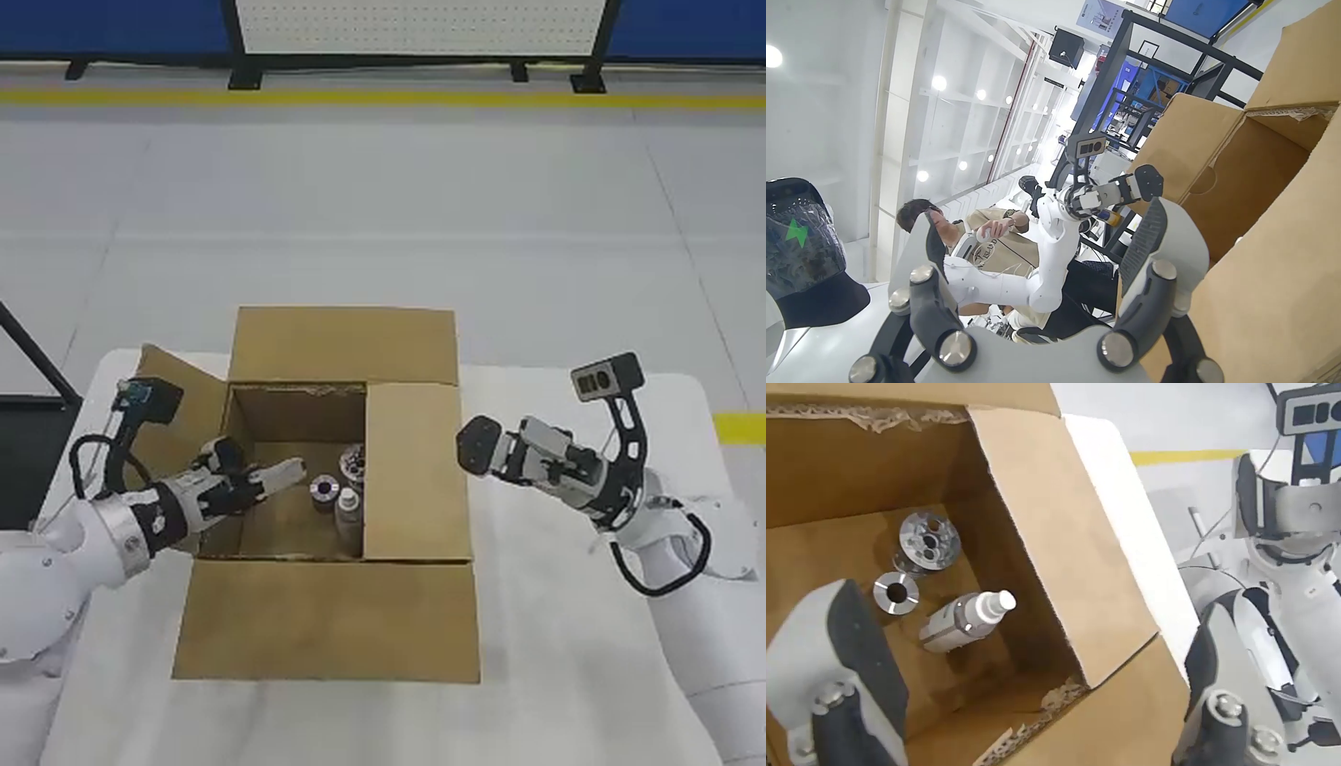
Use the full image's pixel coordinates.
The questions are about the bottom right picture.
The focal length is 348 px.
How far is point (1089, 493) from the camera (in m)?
0.327
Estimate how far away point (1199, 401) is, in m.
3.173
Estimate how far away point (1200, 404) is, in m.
3.163
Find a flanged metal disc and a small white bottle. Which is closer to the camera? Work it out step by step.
Flanged metal disc: at (927, 542), depth ≈ 32.4 cm
Small white bottle: at (964, 620), depth ≈ 27.4 cm
Comparison: 27.4 < 32.4
Closer to the camera: small white bottle
